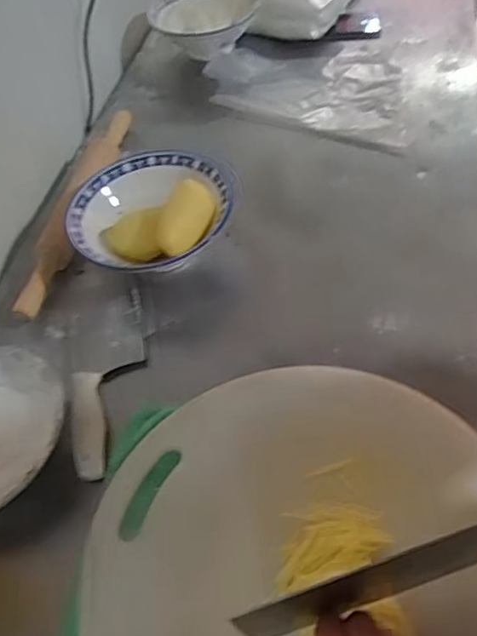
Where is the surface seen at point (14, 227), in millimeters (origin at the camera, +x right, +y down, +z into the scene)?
(-502, -203, 1247)

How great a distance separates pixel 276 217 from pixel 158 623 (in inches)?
18.77

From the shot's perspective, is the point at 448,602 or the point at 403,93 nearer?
the point at 448,602

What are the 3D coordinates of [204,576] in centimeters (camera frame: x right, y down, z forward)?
(-2.7, 20.8, 43.7)

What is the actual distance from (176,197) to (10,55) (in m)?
0.591

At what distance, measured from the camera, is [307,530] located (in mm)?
454

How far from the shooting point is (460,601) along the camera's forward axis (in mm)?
386

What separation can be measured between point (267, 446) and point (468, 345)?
0.783 ft

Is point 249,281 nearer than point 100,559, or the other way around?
point 100,559

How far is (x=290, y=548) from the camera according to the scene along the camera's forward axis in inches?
17.48

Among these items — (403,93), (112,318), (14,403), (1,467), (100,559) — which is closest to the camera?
(100,559)

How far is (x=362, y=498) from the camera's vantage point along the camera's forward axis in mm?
470

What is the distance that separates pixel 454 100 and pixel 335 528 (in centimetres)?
67.4

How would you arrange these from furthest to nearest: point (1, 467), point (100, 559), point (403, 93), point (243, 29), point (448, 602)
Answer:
point (243, 29)
point (403, 93)
point (1, 467)
point (100, 559)
point (448, 602)

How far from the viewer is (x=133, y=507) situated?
48.6 cm

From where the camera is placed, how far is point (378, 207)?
0.716 m

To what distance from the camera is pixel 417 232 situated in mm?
687

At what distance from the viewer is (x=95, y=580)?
43.8 centimetres

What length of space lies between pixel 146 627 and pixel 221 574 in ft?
0.223

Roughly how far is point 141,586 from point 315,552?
0.141 metres

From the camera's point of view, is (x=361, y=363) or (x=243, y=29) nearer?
(x=361, y=363)

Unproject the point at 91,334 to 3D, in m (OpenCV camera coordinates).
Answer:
(-0.171, 0.019, 0.643)

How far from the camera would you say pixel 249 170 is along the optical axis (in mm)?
734
